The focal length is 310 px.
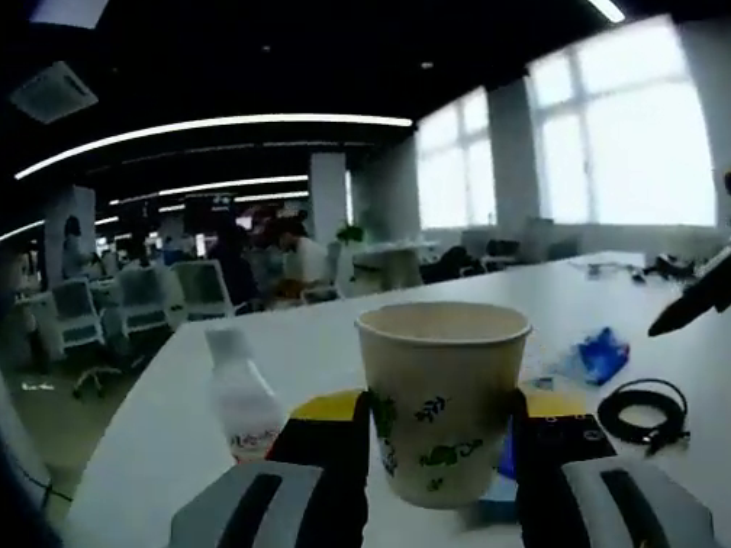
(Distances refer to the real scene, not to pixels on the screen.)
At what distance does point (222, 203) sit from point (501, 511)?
3.436 m

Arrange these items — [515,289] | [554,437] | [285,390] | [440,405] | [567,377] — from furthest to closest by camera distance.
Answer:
[515,289] > [285,390] > [567,377] > [440,405] > [554,437]

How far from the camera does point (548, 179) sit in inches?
97.75

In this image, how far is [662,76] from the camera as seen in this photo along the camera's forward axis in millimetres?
1109

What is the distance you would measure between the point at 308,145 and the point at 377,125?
143.7cm

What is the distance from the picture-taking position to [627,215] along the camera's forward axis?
1.760 meters

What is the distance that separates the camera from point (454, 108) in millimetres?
3653

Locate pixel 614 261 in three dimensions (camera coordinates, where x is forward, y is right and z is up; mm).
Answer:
(1137, 1192, 50)

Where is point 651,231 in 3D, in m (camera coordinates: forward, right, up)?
(1.547, 2.114, 0.310)

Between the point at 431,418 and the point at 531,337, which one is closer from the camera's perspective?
the point at 431,418

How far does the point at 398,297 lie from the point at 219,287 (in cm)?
146.6

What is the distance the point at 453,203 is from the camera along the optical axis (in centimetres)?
401.3

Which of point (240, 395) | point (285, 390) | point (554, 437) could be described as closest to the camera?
point (554, 437)

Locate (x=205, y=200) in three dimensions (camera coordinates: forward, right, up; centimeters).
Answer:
(291.1, -174.9, 73.5)

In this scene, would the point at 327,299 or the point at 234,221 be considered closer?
the point at 327,299

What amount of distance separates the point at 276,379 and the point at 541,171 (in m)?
2.983

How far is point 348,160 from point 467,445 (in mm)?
6724

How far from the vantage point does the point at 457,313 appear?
0.141m

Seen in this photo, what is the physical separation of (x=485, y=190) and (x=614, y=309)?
313.4 centimetres

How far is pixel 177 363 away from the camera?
1.868 feet

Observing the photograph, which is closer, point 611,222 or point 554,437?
point 554,437

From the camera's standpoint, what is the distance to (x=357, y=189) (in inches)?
276.66

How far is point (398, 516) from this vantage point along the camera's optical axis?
0.652 feet
